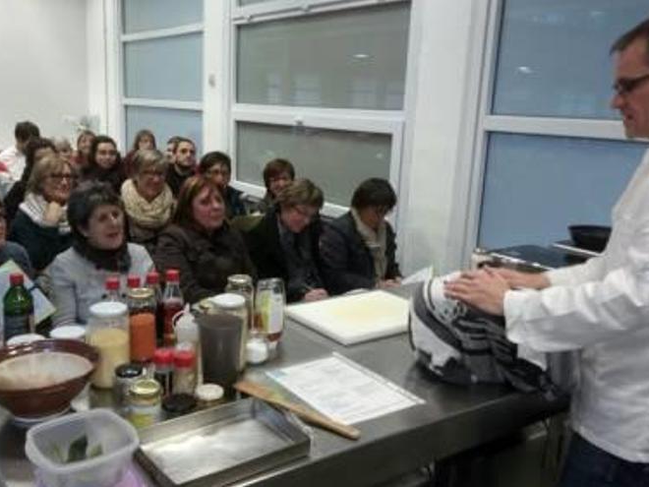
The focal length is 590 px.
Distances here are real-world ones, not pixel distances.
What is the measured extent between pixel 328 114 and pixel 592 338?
2.65 m

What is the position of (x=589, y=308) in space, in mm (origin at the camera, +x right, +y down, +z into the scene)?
(468, 115, 1088)

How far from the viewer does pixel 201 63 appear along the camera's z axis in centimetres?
472

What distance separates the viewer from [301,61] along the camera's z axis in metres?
3.76

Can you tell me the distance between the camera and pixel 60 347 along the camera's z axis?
3.87ft

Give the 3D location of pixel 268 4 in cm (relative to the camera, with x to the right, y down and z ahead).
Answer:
(-36, -155, 383)

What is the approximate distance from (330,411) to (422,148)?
1.98 metres

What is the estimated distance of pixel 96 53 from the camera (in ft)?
20.3

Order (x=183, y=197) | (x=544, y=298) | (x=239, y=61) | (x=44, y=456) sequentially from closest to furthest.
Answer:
(x=44, y=456) → (x=544, y=298) → (x=183, y=197) → (x=239, y=61)

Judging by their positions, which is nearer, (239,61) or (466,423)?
(466,423)

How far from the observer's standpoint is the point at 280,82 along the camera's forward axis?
3.95 metres

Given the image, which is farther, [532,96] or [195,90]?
[195,90]

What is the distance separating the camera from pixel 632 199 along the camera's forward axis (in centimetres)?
115

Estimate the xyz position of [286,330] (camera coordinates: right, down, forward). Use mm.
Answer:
(-104, 236, 1617)

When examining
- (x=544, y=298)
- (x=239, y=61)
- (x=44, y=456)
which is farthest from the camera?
(x=239, y=61)

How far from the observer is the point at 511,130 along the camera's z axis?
266cm

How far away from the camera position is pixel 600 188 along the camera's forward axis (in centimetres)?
241

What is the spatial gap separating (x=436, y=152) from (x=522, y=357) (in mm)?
1785

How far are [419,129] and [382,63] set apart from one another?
523 millimetres

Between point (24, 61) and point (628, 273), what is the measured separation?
6.59 metres

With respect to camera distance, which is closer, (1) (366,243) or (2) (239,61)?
(1) (366,243)

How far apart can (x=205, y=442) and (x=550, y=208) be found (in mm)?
2001

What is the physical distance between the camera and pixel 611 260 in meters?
1.18
